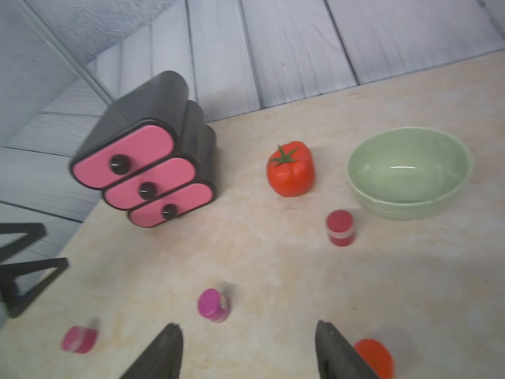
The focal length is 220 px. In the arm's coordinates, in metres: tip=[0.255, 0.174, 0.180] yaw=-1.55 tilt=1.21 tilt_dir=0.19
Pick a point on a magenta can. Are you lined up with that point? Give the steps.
Magenta can: pixel (214, 305)
Where the gripper would land, going straight down: (319, 368)
Offset right in the picture: about -0.109 m
Offset up in the picture: about 0.057 m
Picture right, in the arm's axes = (cos(yaw), sin(yaw)) = (cos(-1.55), sin(-1.55)) = (0.021, -1.000)
Picture up, in the arm's axes = (-sin(yaw), cos(yaw)) = (1.000, 0.021)
Move = offset right * picture right + offset up * picture up = -0.109 * (0.021, -1.000) + 0.057 * (1.000, 0.021) = (0.055, 0.110) m
Target = tip + move = (0.255, 0.174) + (0.055, 0.110) = (0.310, 0.284) m
Distance to move = sqrt(0.055^2 + 0.110^2) = 0.123 m
Lined up (within 0.02 m)? 0.123 >= 0.02, so no
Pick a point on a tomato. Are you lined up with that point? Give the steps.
Tomato: pixel (289, 164)
Where the gripper would land, going straight down: (319, 368)
Offset right in the picture: about 0.011 m, ignoring height (the point only appears left of the landing spot because of the viewpoint)
Offset up in the picture: about 0.218 m
Picture right, in the arm's axes = (cos(yaw), sin(yaw)) = (cos(-1.55), sin(-1.55)) = (0.021, -1.000)
Picture up, in the arm's axes = (-sin(yaw), cos(yaw)) = (1.000, 0.021)
Move = offset right * picture right + offset up * picture up = 0.011 * (0.021, -1.000) + 0.218 * (1.000, 0.021) = (0.218, -0.006) m
Target = tip + move = (0.255, 0.174) + (0.218, -0.006) = (0.473, 0.168) m
Distance to move = sqrt(0.218^2 + (-0.006)^2) = 0.218 m
Lined up (within 0.02 m)? 0.218 >= 0.02, so no
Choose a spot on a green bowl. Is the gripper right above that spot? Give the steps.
Green bowl: pixel (409, 168)
Where the gripper would land, going straight down: (319, 368)
Offset right in the picture: about 0.153 m
Offset up in the picture: about 0.188 m
Picture right, in the arm's axes = (cos(yaw), sin(yaw)) = (cos(-1.55), sin(-1.55)) = (0.021, -1.000)
Picture up, in the arm's axes = (-sin(yaw), cos(yaw)) = (1.000, 0.021)
Move = offset right * picture right + offset up * picture up = 0.153 * (0.021, -1.000) + 0.188 * (1.000, 0.021) = (0.191, -0.149) m
Target = tip + move = (0.255, 0.174) + (0.191, -0.149) = (0.446, 0.025) m
Distance to move = sqrt(0.191^2 + (-0.149)^2) = 0.242 m
Lined up (within 0.02 m)? 0.242 >= 0.02, so no
